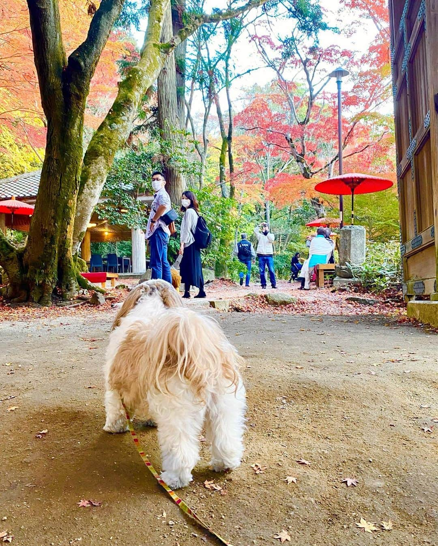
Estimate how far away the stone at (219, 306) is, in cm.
721.9
